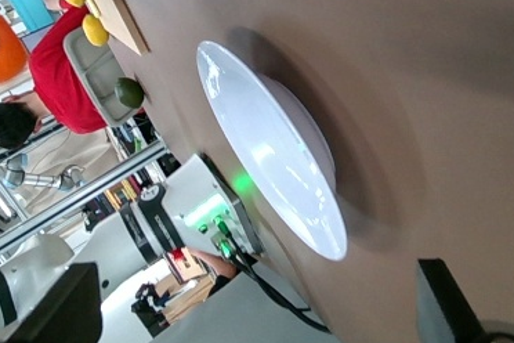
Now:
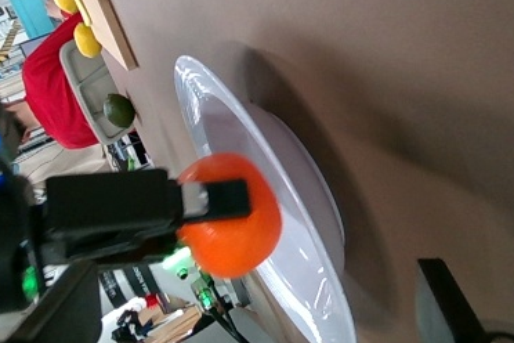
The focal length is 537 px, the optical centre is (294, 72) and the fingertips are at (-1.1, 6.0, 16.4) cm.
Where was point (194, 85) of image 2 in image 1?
[215, 63]
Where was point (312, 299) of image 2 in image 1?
[314, 218]
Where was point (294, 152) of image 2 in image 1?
[295, 107]
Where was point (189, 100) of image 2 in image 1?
[211, 75]
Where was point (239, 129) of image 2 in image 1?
[250, 94]
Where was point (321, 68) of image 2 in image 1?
[308, 45]
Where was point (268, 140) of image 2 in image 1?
[276, 98]
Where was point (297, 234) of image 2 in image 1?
[300, 171]
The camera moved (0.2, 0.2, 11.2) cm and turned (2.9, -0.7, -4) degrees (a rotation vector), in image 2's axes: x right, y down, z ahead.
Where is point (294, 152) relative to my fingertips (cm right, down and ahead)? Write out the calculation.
Same point in image 1: (295, 107)
Lens distortion: small, but there's too little parallax to triangulate reliably
Estimated depth ≈ 30.1 cm
Right of the camera = (x − centre x) × depth / focal length = (294 − 294) × 30.1 / 537 = 0.0 cm
Down from the camera = (y − centre y) × depth / focal length = (152 − 72) × 30.1 / 537 = 4.5 cm
From the fingertips = (right, down, depth) − fingertips = (0.0, 4.5, 30.1) − (-1.1, 6.0, 16.4) = (1.1, -1.5, 13.7) cm
Between the fingers? no
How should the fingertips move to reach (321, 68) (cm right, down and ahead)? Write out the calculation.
Same point in image 1: (308, 45)
Lens distortion: small
Without the rotation = (308, 45) rotated by (-2.9, 0.7, 4) degrees = (315, 73)
Shift in x = 315 − 321 = -6 px, too small to triangulate
Estimated depth ≈ 25.2 cm
Right of the camera = (x − centre x) × depth / focal length = (321 − 294) × 25.2 / 537 = 1.3 cm
Down from the camera = (y − centre y) × depth / focal length = (68 − 72) × 25.2 / 537 = -0.2 cm
From the fingertips = (right, down, depth) − fingertips = (1.3, -0.2, 25.2) − (-1.1, 6.0, 16.4) = (2.4, -6.2, 8.8) cm
Between the fingers? no
